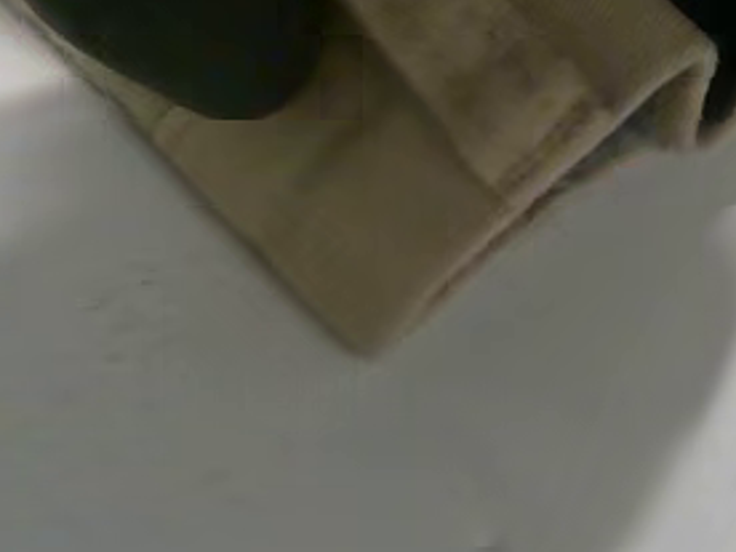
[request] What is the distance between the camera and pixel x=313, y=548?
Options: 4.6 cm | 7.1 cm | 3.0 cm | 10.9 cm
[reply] 10.9 cm
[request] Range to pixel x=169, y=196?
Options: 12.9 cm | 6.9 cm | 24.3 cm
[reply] 12.9 cm
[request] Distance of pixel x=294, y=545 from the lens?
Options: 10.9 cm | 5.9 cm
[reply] 10.9 cm
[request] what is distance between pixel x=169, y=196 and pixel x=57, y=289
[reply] 1.9 cm
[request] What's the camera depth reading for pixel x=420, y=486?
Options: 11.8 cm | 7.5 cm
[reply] 11.8 cm
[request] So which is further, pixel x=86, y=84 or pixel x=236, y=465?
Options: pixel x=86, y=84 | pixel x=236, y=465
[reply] pixel x=86, y=84
